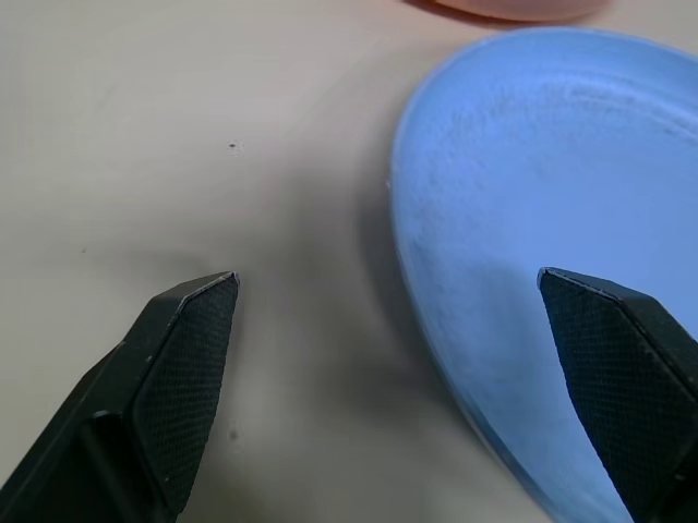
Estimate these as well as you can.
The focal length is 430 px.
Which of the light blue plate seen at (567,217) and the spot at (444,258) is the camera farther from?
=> I'd go with the light blue plate seen at (567,217).
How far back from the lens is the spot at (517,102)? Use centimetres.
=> It's roughly 15.8 centimeters from the lens.
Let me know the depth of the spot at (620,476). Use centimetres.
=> Somewhere near 7.2 centimeters.
